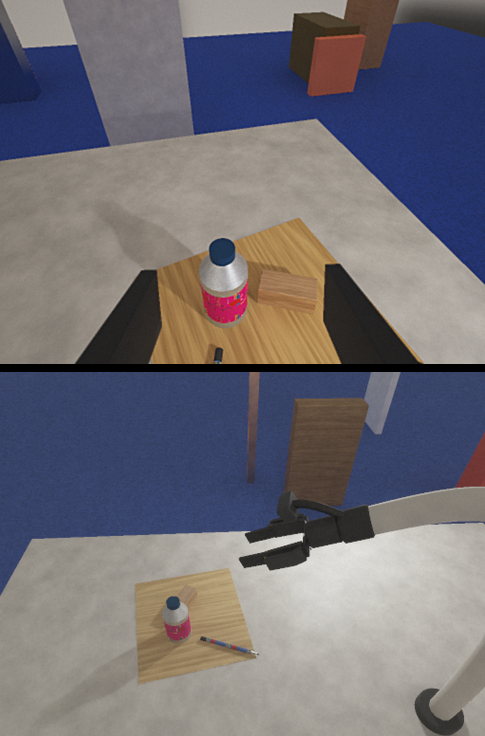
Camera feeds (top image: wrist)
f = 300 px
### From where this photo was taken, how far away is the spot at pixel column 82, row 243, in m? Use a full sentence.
Looking through the camera, the spot at pixel column 82, row 243 is about 0.506 m away.

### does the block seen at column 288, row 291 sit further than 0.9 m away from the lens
No.

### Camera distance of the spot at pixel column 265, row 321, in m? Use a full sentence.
The camera sees the spot at pixel column 265, row 321 at a depth of 0.400 m.

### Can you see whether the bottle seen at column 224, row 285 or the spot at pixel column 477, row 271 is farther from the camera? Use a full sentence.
In terms of distance to the camera, between the bottle seen at column 224, row 285 and the spot at pixel column 477, row 271 the larger belongs to the spot at pixel column 477, row 271.

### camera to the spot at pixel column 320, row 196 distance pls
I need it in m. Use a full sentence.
The z-distance from the camera to the spot at pixel column 320, row 196 is 0.599 m.

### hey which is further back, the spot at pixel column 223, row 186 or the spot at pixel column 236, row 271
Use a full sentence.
Between the spot at pixel column 223, row 186 and the spot at pixel column 236, row 271, the one lying at greater depth is the spot at pixel column 223, row 186.

